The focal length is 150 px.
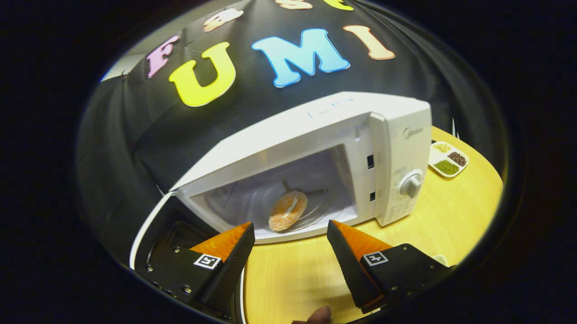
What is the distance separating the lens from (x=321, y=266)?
218mm

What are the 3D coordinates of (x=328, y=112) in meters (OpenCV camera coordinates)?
(0.061, -0.093, 0.204)

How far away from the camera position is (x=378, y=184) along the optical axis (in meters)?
0.192

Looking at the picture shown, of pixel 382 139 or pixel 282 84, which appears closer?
pixel 382 139

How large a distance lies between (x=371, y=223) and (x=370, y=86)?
2.024 ft

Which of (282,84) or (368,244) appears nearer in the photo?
(368,244)

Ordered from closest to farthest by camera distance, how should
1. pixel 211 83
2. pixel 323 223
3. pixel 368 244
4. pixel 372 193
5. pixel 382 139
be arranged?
pixel 368 244, pixel 382 139, pixel 372 193, pixel 323 223, pixel 211 83

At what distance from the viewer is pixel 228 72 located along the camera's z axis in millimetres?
434

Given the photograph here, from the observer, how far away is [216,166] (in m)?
0.203

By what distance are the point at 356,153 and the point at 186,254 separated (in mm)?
216

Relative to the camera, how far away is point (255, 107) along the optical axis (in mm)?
558

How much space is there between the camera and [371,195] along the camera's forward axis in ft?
0.711

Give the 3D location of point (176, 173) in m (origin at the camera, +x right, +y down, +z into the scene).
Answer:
(-0.511, 0.041, 0.501)

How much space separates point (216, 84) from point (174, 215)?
0.569m

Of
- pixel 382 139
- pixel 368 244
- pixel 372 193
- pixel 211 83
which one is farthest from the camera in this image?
pixel 211 83

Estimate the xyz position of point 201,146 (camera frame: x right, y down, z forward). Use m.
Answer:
(-0.379, -0.091, 0.537)

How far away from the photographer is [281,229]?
27.9 cm

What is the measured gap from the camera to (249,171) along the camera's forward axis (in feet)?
0.625

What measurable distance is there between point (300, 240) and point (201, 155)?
1.784ft

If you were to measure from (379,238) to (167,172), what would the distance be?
798 mm

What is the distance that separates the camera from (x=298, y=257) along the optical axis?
10.08 inches

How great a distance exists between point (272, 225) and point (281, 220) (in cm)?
2.5

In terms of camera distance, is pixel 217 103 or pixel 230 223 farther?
pixel 217 103
